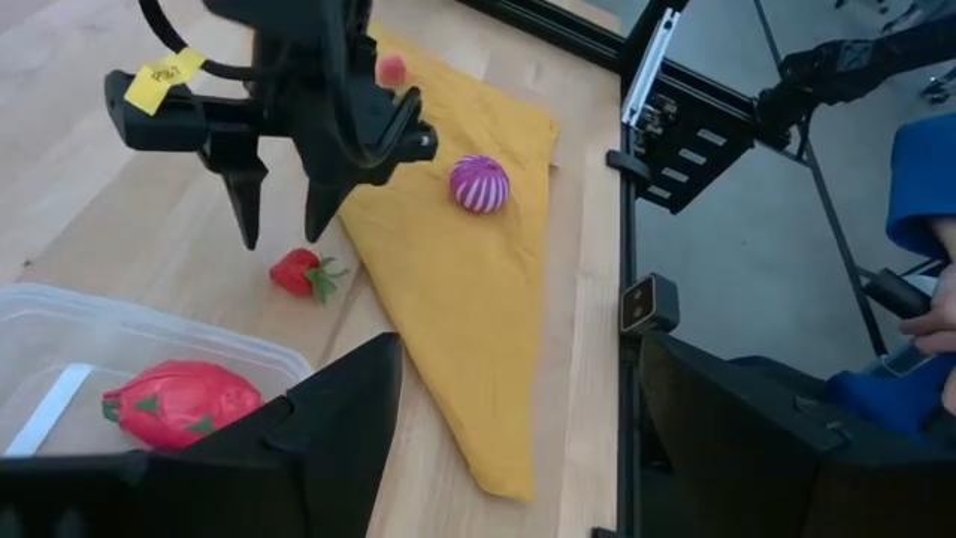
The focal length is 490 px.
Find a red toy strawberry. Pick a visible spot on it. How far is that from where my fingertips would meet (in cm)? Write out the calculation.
Where the fingertips would meet: at (526, 357), depth ≈ 11.0 cm
Red toy strawberry: at (300, 275), depth ≈ 33.2 cm
Ahead = object depth - fingertip depth = 33.2 - 11.0 = 22.2 cm
Right of the fingertips ≈ -13.4 cm
Down from the fingertips ≈ -1.7 cm
Distance = sqrt(ahead^2 + right^2 + down^2) = sqrt(22.2^2 + (-13.4)^2 + (-1.7)^2) = 26.0 cm
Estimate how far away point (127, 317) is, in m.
0.260
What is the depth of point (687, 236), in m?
1.913
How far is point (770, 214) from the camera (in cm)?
222.4
